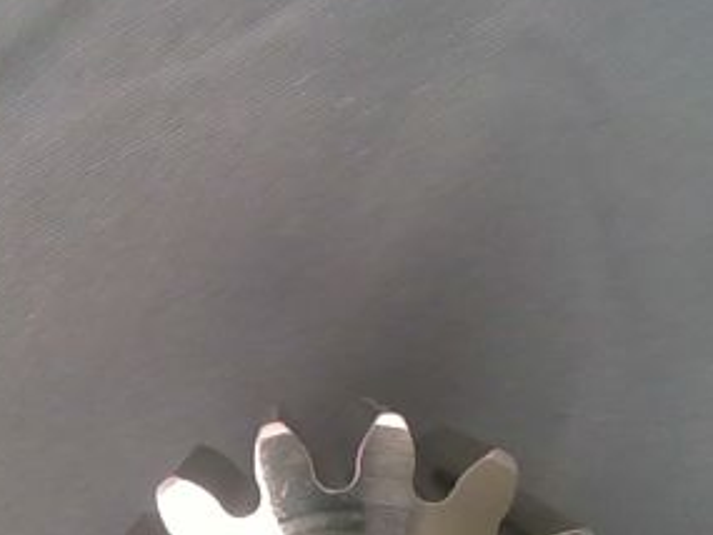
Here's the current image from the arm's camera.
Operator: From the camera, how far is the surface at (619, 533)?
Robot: 0.164 metres
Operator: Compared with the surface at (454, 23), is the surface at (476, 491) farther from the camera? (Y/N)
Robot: N
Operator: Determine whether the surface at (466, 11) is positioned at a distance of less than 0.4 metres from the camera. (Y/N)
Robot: Y
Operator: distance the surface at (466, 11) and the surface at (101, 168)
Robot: 0.059 metres
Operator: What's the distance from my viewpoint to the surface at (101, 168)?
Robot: 0.142 metres
